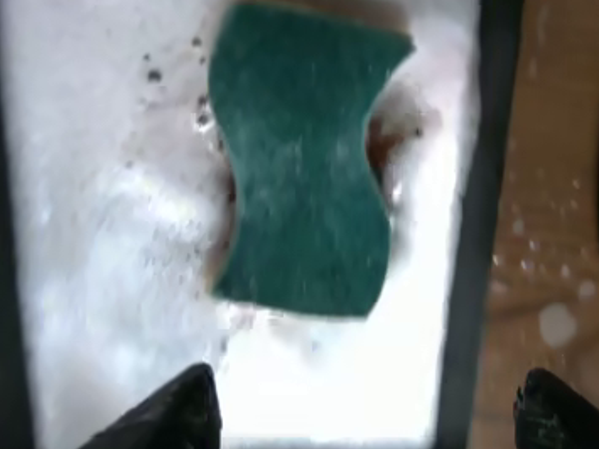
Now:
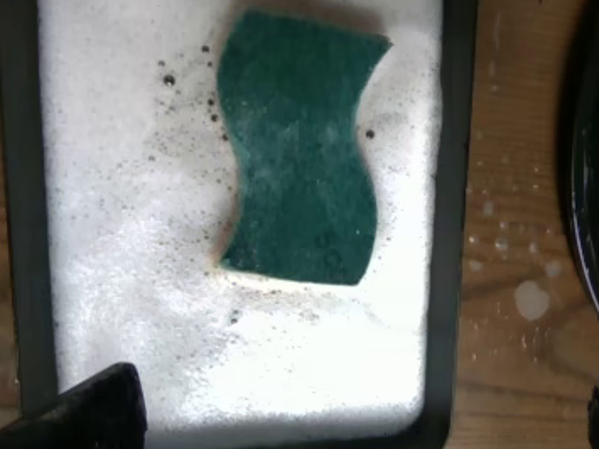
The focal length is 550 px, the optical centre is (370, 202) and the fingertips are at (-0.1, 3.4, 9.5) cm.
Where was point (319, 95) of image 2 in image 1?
[327, 106]
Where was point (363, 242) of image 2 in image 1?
[375, 272]
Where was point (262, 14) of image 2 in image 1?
[260, 7]
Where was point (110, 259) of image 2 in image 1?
[88, 278]
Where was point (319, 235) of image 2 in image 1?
[325, 267]
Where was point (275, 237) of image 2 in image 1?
[275, 266]
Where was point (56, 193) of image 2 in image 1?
[24, 205]
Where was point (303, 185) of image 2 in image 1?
[307, 210]
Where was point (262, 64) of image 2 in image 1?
[260, 69]
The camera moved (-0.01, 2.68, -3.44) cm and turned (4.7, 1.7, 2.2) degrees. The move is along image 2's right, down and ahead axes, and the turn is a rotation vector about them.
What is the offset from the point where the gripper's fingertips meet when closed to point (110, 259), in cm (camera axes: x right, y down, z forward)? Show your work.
Same point in image 1: (88, 278)
Lens distortion: small
With the camera's turn undone = (88, 278) rotated by (-4.7, -1.7, -2.2) degrees = (66, 338)
Parallax in y = 338 - 259 = 79 px
Pixels from centre = 338 - 202 = 136 px
Depth = (focal length * move down - pixels from centre * move ahead) / parallax = (550 * 2.68 - 136 * (-3.44)) / 79 = (1474 - (-467.84)) / 79 = 1941.84 / 79 = 24.6 cm
Right of the camera = (x - centre x) * depth / focal length = (110 - 370) * 24.6 / 550 = -11.6 cm
Down from the camera = (y - centre y) * depth / focal length = (259 - 202) * 24.6 / 550 = 2.5 cm
From the fingertips = (right, down, depth) - fingertips = (-11.6, 2.5, 24.6) - (-0.1, 3.4, 9.5) = (-11.5, -0.9, 15.1) cm
Would closing now pinch that exact spot? no
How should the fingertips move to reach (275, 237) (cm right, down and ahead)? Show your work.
Same point in image 1: (275, 266)
Lens distortion: small
With the camera's turn undone = (275, 266) rotated by (-4.7, -1.7, -2.2) degrees = (260, 317)
Parallax in y = 317 - 237 = 80 px
Pixels from centre = 317 - 202 = 115 px
Depth = (focal length * move down - pixels from centre * move ahead) / parallax = (550 * 2.68 - 115 * (-3.44)) / 80 = (1474 - (-395.6)) / 80 = 1869.6 / 80 = 23.4 cm
Right of the camera = (x - centre x) * depth / focal length = (275 - 370) * 23.4 / 550 = -4.0 cm
Down from the camera = (y - centre y) * depth / focal length = (237 - 202) * 23.4 / 550 = 1.5 cm
From the fingertips = (right, down, depth) - fingertips = (-4.0, 1.5, 23.4) - (-0.1, 3.4, 9.5) = (-3.9, -1.9, 13.9) cm
Would closing now pinch that exact spot? no
